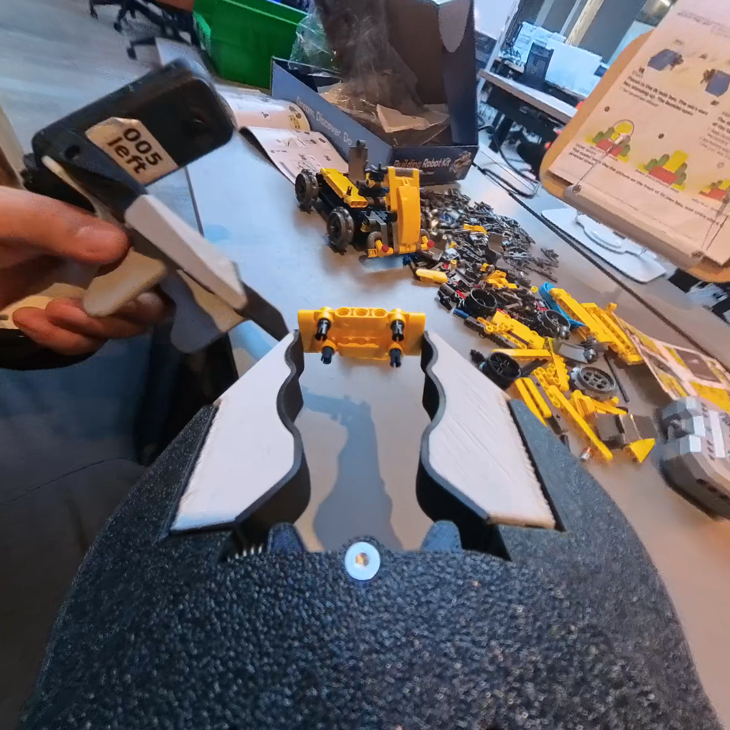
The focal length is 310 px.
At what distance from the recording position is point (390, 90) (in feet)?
1.63

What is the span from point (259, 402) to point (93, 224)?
0.13m

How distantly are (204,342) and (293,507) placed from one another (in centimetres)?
15.3

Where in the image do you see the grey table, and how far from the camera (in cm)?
(276, 245), 30.7 cm

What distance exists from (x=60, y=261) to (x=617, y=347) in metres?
0.48

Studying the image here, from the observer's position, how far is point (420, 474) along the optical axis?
0.08 meters

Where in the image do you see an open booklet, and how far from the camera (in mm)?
(300, 150), 449 mm

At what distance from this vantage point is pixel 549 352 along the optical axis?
30.8 cm

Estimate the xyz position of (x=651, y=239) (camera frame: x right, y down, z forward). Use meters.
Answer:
(0.426, -0.186, 0.456)

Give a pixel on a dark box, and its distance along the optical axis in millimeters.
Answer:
(395, 118), 442 millimeters

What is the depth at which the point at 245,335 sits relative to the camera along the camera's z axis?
22.7 centimetres

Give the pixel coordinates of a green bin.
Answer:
[245, 35]

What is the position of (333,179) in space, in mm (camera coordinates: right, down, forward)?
(-35, -208, 343)

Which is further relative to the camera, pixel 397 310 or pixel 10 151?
pixel 10 151

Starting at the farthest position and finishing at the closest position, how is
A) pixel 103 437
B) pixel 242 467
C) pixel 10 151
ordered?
1. pixel 10 151
2. pixel 103 437
3. pixel 242 467

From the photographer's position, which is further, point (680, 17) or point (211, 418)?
point (680, 17)

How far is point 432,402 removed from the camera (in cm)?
10.7

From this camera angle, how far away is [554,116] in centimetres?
178.0

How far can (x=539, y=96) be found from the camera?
6.749 feet

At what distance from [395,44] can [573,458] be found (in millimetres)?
655

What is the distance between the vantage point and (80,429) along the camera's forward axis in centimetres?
26.6
